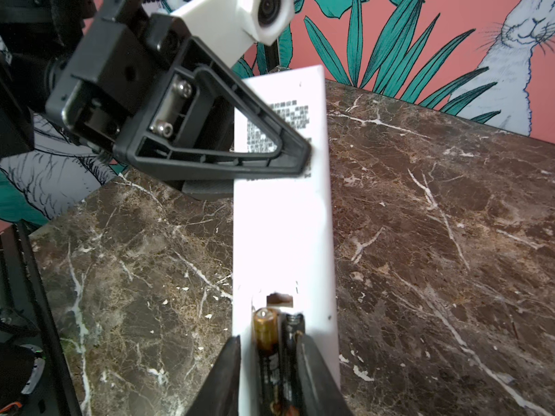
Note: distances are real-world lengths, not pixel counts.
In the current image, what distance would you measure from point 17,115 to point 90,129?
85mm

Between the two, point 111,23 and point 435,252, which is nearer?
point 111,23

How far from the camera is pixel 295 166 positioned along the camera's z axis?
0.108 m

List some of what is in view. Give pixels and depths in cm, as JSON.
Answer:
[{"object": "remote", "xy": [283, 234], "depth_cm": 10.8}, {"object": "table", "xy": [442, 216], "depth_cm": 34.4}]

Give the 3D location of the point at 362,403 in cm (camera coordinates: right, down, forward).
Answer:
(8.5, 18.4, 23.2)

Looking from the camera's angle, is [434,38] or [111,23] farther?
[434,38]

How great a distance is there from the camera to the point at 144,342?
0.288 m

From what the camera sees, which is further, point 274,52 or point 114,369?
point 274,52

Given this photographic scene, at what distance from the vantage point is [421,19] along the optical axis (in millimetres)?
451

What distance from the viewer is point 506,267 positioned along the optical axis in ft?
0.961

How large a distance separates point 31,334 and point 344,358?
1.320 feet

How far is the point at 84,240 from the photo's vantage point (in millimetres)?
399

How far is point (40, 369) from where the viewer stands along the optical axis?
270mm

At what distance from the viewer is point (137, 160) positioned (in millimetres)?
105

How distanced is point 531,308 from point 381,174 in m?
0.232

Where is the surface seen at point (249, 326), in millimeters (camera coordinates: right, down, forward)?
(-13, 49, 101)

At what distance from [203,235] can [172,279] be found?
0.076 meters

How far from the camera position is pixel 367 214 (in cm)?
36.1
